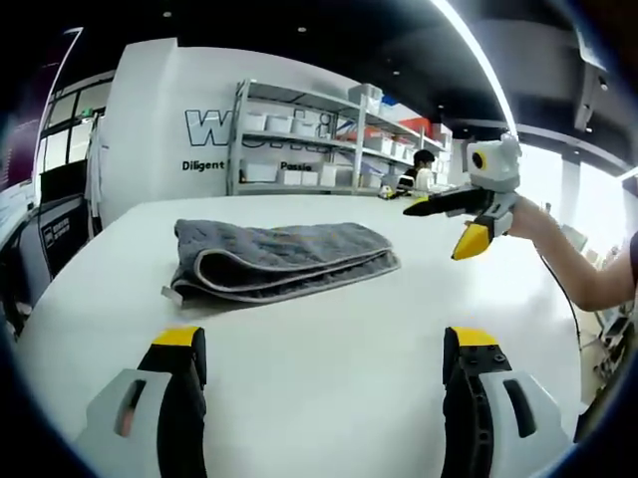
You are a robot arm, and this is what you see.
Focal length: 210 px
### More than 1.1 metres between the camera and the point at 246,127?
Yes.

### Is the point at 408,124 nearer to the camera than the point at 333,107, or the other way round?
point at 333,107

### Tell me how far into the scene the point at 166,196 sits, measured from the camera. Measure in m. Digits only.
1.91

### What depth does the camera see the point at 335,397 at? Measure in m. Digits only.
0.12

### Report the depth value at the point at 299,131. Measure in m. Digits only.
2.25

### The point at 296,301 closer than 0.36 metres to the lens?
Yes.

